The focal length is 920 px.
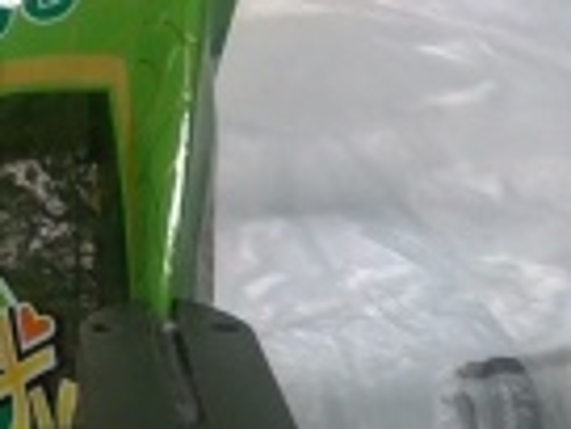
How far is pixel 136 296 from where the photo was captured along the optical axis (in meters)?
0.120

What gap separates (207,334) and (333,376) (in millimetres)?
124

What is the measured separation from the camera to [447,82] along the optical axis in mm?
242

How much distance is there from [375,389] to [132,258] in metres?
0.112

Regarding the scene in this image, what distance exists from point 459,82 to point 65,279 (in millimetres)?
141

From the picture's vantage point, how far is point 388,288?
23.0cm

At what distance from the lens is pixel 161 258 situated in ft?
0.390

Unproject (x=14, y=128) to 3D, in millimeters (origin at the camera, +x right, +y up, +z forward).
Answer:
(-41, 13, 136)

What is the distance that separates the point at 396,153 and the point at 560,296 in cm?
5.2

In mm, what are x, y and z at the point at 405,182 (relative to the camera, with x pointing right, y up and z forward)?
(28, 7, 238)

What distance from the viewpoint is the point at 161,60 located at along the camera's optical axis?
4.81 inches

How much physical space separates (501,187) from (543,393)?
0.050 metres

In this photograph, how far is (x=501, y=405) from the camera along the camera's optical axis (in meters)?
0.212

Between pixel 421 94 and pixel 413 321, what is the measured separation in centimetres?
5.7

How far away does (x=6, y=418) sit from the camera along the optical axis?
0.415 ft

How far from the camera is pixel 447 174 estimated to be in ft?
0.774

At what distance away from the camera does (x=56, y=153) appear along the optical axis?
5.16 inches

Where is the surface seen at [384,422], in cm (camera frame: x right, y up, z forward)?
(2.2, -4.8, 21.5)
